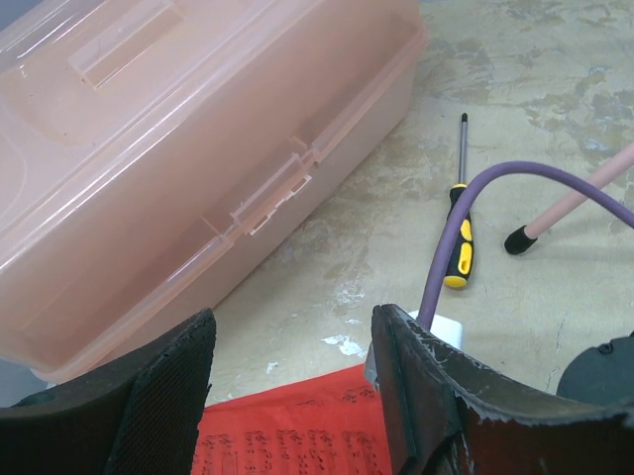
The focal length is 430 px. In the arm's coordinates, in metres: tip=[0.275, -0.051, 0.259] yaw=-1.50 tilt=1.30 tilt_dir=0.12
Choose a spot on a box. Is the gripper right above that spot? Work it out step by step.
Box: pixel (133, 141)
Where the gripper would land: (359, 398)
Offset right in the image: about -0.112 m
Offset up in the image: about 0.123 m
Image right, in the arm's axes = (cos(yaw), sin(yaw)) = (cos(-1.50), sin(-1.50)) = (0.071, -0.997)
Image up, in the arm's axes = (-sin(yaw), cos(yaw)) = (0.997, 0.071)
Move = offset right * image right + offset up * image up = -0.112 * (0.071, -0.997) + 0.123 * (0.997, 0.071) = (0.115, 0.120) m
Target = tip + move = (0.275, -0.051) + (0.115, 0.120) = (0.390, 0.069) m
Distance to move = sqrt(0.115^2 + 0.120^2) = 0.166 m
Lined up (within 0.02 m)? 0.166 >= 0.02, so no
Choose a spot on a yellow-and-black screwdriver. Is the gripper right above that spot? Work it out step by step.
Yellow-and-black screwdriver: pixel (460, 266)
Where the gripper would land: (359, 398)
Offset right in the image: about 0.093 m
Offset up in the image: about 0.103 m
Image right, in the arm's axes = (cos(yaw), sin(yaw)) = (cos(-1.50), sin(-1.50)) = (0.071, -0.997)
Image up, in the arm's axes = (-sin(yaw), cos(yaw)) = (0.997, 0.071)
Move = offset right * image right + offset up * image up = 0.093 * (0.071, -0.997) + 0.103 * (0.997, 0.071) = (0.109, -0.085) m
Target = tip + move = (0.275, -0.051) + (0.109, -0.085) = (0.384, -0.136) m
Distance to move = sqrt(0.109^2 + (-0.085)^2) = 0.138 m
Lined up (within 0.02 m)? 0.138 >= 0.02, so no
